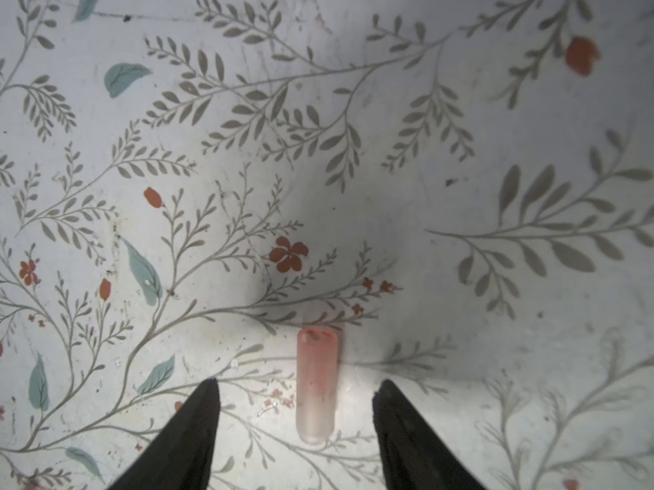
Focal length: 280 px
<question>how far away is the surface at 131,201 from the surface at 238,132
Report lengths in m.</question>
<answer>The distance is about 0.058 metres.</answer>
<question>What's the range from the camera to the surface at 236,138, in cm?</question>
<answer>It's about 10.3 centimetres away.</answer>
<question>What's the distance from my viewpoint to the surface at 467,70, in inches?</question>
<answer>About 3.6 inches.</answer>
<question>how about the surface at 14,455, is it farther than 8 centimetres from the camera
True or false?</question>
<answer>true</answer>
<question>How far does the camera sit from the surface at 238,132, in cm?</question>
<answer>10.3 centimetres.</answer>
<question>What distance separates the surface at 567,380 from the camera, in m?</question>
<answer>Estimated at 0.102 metres.</answer>
